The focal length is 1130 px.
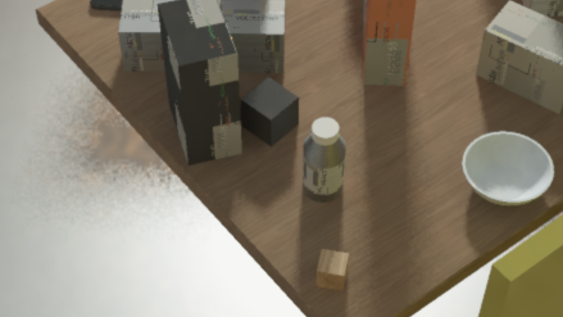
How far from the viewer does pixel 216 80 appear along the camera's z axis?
126.0 centimetres

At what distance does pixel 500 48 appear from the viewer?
4.578 feet

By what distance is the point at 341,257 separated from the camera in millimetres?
1239

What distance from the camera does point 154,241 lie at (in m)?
2.402

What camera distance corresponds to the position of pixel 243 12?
142.7 centimetres
